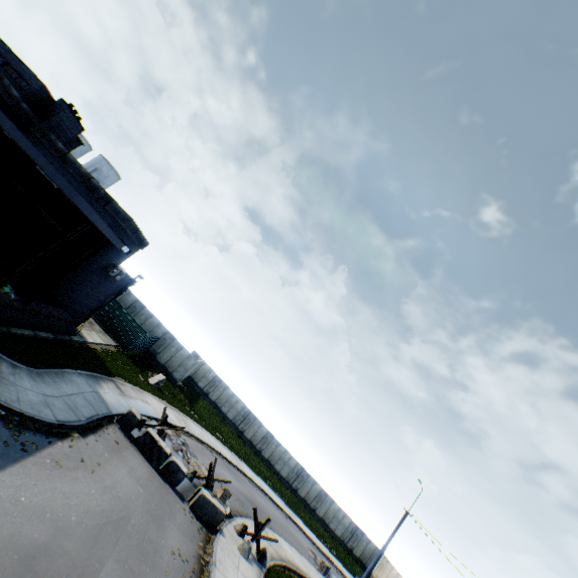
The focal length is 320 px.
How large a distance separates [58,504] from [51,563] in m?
1.78

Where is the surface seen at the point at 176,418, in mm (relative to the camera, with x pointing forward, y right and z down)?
(25528, -8890, 10065)

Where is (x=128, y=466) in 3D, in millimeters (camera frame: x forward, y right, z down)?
(13968, -6869, 7551)

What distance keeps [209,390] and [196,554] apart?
114 feet

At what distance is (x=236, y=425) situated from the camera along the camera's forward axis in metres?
46.6

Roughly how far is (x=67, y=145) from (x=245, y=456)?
1384 inches

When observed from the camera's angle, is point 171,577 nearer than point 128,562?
No

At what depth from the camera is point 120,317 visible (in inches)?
1145

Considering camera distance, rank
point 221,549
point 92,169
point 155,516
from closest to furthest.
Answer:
point 155,516 → point 221,549 → point 92,169

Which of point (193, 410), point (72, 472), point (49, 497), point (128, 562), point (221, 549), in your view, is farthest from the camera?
point (193, 410)

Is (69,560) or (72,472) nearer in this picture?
(69,560)

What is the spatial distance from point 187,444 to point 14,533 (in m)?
17.0

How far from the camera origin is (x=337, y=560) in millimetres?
35441

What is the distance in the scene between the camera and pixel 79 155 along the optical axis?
4555 cm

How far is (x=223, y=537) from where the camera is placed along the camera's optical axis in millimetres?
15936

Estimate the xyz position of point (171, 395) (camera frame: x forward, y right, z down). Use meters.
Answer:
(30.86, -11.16, 10.10)

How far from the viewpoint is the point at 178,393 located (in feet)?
108

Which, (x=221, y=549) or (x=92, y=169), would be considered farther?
(x=92, y=169)

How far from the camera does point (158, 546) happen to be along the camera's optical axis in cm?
1148

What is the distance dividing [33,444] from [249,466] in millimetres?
29428

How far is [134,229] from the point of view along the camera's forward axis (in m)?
17.7

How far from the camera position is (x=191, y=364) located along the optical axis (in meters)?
35.4

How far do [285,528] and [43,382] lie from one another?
24.9m
